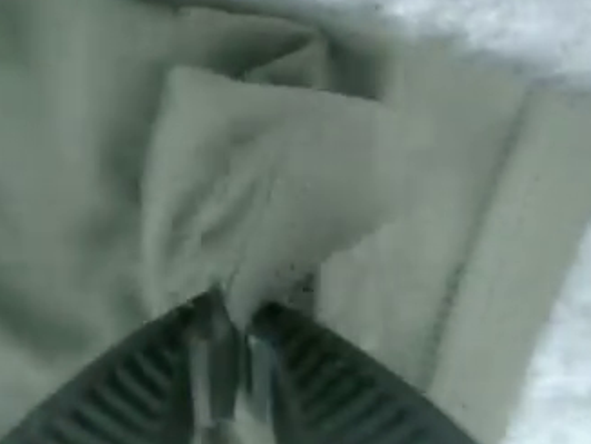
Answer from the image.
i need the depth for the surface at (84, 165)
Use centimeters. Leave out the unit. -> 12.9
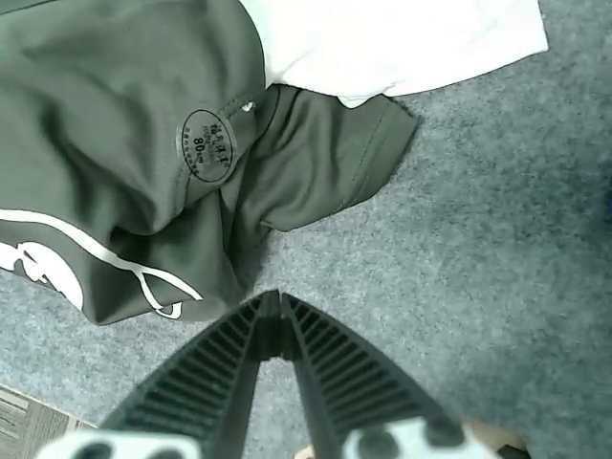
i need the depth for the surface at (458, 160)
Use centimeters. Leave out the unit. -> 22.6
